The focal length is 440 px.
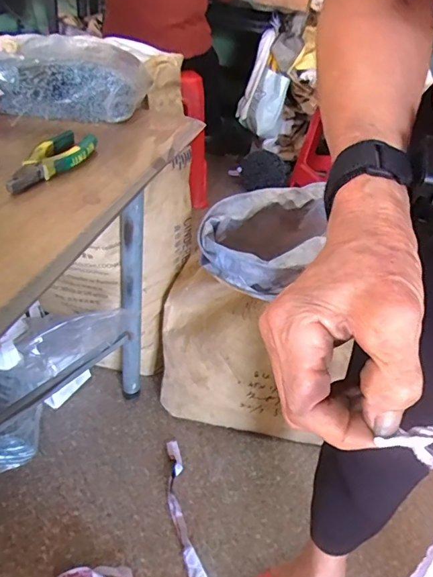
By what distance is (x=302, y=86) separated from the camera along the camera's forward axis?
84.98 inches

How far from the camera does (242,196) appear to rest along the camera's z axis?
0.852 meters

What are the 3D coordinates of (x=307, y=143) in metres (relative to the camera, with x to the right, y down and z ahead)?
(0.406, -0.648, 2.016)

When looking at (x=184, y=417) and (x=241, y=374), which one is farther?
(x=184, y=417)

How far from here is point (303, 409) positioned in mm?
199

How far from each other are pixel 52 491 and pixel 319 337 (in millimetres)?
808

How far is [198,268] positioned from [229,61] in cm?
195.7

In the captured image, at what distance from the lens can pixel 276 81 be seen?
6.624ft

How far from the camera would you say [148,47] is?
84.2 centimetres

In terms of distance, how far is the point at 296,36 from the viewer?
206.7 cm

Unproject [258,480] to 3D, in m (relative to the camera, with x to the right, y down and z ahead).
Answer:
(0.085, 0.389, 0.882)

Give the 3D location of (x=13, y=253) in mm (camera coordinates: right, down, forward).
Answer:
(-167, -28, 358)

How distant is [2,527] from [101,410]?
29.6 centimetres

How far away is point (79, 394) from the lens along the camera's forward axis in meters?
1.008

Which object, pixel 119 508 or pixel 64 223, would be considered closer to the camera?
pixel 64 223

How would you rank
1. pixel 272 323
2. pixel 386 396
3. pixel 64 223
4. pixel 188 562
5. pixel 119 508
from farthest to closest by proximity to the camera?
1. pixel 119 508
2. pixel 188 562
3. pixel 64 223
4. pixel 272 323
5. pixel 386 396

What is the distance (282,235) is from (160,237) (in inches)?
13.38

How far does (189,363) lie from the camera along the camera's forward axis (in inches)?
35.57

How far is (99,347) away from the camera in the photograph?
81.5 cm

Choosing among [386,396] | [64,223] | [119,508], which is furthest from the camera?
[119,508]

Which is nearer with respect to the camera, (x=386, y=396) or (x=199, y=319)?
(x=386, y=396)

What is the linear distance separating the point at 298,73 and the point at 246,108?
282 millimetres

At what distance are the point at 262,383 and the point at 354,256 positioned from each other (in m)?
0.688
